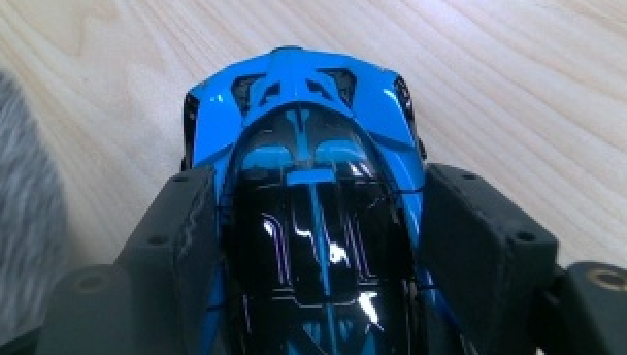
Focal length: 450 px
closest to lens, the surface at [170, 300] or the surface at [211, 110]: The surface at [170, 300]
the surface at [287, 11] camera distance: 18.5 cm
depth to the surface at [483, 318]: 7.4 cm
